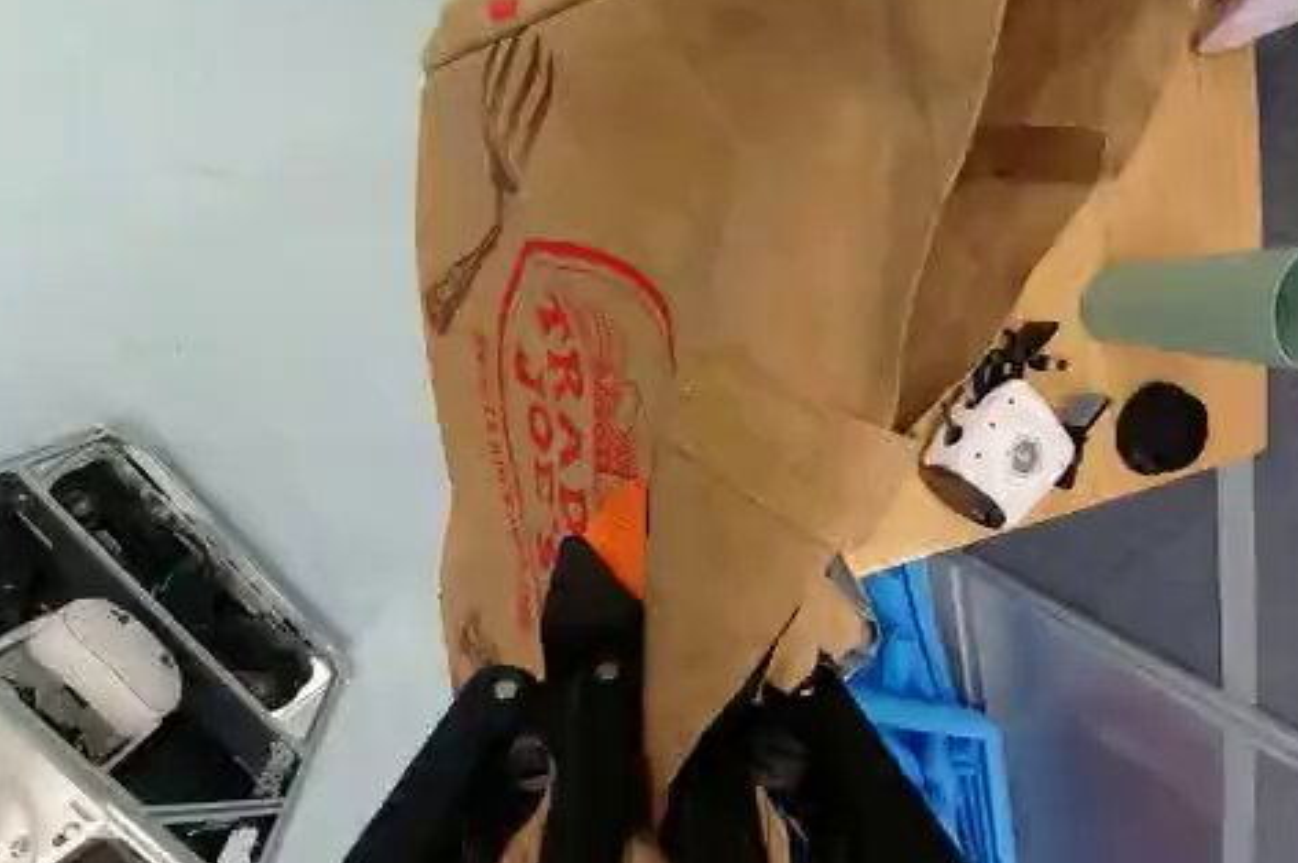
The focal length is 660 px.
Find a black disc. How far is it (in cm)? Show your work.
Location: (1161, 427)
Edge pixels: (1115, 430), (1208, 430)
Apparent size = 1208 - 1115 = 93 px
True size ~ 8.8 cm
Distance = focal length * true size / apparent size = 660 * 8.8 / 93 = 62.5 cm
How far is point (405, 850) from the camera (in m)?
0.095
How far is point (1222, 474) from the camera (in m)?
0.785
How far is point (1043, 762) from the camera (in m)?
1.275
